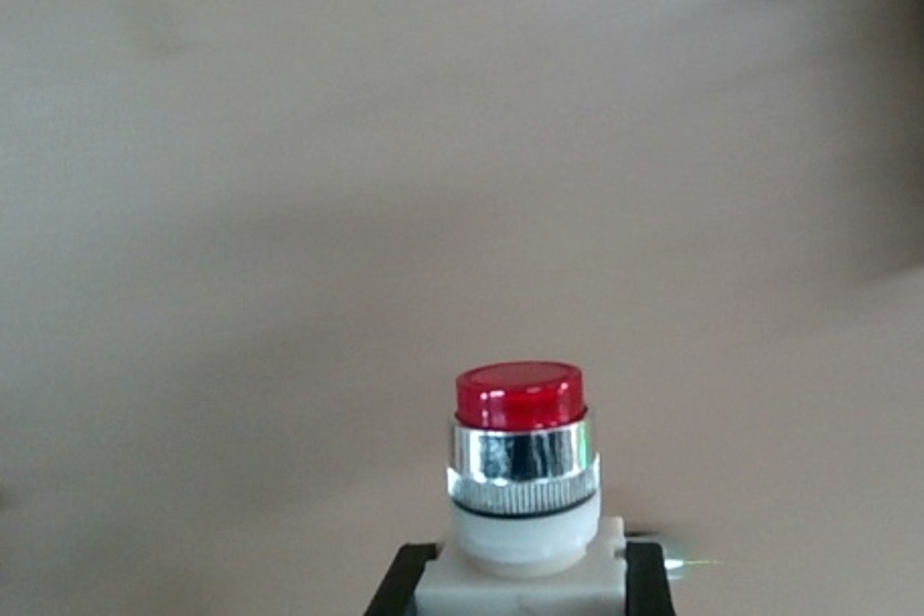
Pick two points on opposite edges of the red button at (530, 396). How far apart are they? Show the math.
True span: about 2.5 cm
Edges: (458, 396), (582, 396)
Span in the image = 582 - 458 = 124 px
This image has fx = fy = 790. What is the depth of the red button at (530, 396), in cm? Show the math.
Distance = focal length * true span / span in the image = 790 * 2.5 / 124 = 15.9 cm
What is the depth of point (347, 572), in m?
0.436
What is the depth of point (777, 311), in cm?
42.2
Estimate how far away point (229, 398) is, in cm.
40.0
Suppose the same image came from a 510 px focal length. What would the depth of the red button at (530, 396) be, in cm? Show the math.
Distance = focal length * true span / span in the image = 510 * 2.5 / 124 = 10.3 cm
